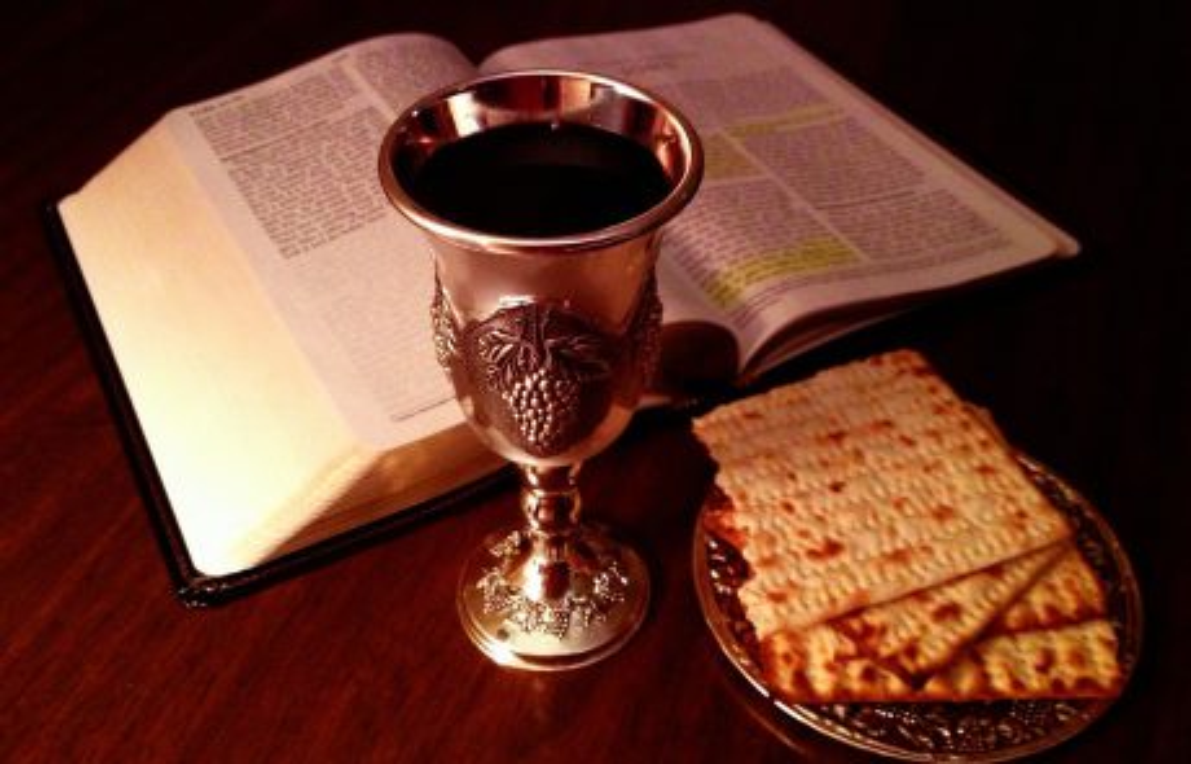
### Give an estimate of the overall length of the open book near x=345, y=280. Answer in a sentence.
The object referred to as the open book near x=345, y=280 is roughly 27.0 centimetres long.

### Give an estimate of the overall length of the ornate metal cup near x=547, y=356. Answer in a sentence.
The object referred to as the ornate metal cup near x=547, y=356 is roughly 14.2 centimetres long.

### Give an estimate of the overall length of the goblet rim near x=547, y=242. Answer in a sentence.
The object referred to as the goblet rim near x=547, y=242 is roughly 7.1 centimetres long.

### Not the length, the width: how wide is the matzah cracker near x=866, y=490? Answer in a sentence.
The real-world width of the matzah cracker near x=866, y=490 is close to 8.2 centimetres.

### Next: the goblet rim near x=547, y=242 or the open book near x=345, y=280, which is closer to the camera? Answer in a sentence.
Of the open book near x=345, y=280 and the goblet rim near x=547, y=242, the one nearer the lens is the goblet rim.

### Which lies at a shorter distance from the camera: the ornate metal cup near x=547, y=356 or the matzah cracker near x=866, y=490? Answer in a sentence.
Weighing the ornate metal cup near x=547, y=356 against the matzah cracker near x=866, y=490 for camera distance, the nearer is the ornate metal cup.

